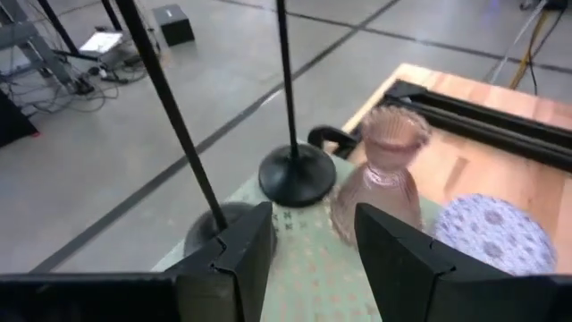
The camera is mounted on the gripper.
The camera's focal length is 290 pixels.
Relative to the gripper, the lilac puck at (x=492, y=234) is on the right.
direction to move the lilac puck at (x=492, y=234) to reach the pink cup at (x=384, y=170), left or right: left
the lilac puck at (x=492, y=234) is the destination; in depth from the camera, the pink cup at (x=384, y=170) goes closer
The way the lilac puck at (x=492, y=234) must go, vertically in the frame, to land at the pink cup at (x=384, y=170) is up.
